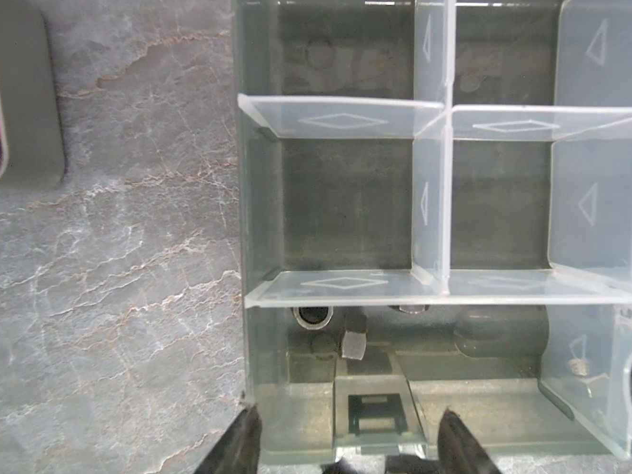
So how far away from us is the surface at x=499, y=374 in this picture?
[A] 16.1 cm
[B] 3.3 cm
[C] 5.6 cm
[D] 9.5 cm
A
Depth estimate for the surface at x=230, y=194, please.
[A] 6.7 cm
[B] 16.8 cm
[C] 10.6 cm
B
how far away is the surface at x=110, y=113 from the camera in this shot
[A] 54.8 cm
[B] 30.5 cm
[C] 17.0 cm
C
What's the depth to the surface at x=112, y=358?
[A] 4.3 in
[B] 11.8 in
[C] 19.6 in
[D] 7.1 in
D
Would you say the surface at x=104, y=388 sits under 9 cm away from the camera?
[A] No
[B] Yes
A
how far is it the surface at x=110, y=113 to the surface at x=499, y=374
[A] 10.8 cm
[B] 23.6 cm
B
